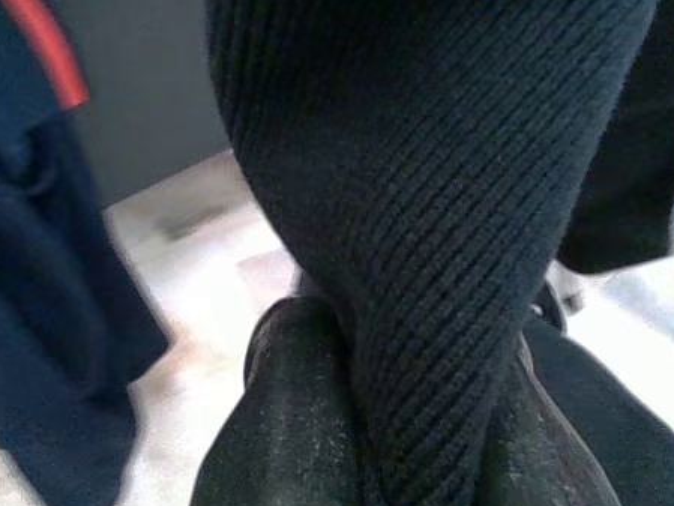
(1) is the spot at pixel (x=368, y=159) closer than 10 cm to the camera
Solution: Yep
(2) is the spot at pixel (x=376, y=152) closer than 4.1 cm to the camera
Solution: Nope
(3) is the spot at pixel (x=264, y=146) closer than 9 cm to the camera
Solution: Yep
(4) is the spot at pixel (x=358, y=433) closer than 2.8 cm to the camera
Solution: Nope
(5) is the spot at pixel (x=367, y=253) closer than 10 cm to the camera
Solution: Yep
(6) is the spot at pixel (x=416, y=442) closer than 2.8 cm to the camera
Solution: Nope
